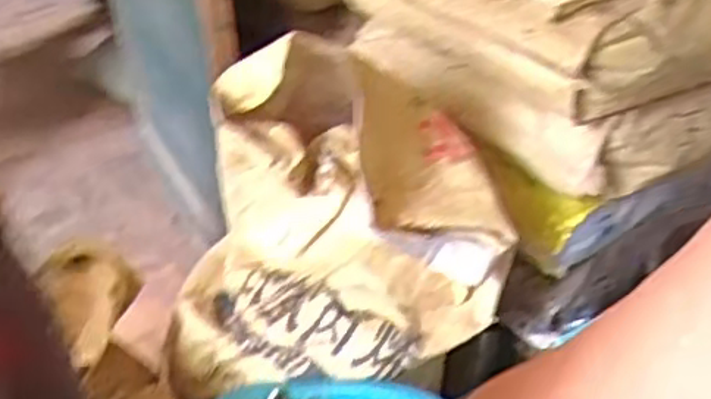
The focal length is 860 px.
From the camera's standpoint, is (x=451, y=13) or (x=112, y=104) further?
(x=112, y=104)

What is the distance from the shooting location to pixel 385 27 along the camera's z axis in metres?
1.151

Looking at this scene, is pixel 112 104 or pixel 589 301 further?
pixel 112 104

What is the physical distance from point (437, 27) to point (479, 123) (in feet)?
0.425

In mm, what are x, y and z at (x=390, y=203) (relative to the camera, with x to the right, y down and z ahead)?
(34, 4, 852)

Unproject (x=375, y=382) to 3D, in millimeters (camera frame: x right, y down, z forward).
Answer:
(21, 191, 900)

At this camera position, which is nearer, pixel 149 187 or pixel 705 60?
pixel 705 60

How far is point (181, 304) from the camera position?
1.007 meters

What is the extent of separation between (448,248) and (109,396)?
1.431 feet

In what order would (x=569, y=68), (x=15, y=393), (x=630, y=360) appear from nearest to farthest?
(x=15, y=393) < (x=630, y=360) < (x=569, y=68)

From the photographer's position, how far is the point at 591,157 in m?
0.907

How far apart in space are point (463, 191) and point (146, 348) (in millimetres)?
736

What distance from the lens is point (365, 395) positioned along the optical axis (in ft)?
2.896

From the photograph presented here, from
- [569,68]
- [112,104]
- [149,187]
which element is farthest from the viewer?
[112,104]

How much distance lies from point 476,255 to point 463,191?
67 mm

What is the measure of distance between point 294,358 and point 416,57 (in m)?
0.417

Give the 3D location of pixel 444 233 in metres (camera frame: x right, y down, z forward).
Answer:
(0.088, 0.034, 0.861)

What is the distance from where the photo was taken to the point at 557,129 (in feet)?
2.968

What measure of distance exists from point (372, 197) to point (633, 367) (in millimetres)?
544

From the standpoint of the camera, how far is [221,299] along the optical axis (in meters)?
1.034

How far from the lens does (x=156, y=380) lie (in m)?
1.067

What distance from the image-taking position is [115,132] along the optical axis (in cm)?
210.6

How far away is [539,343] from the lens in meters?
1.024
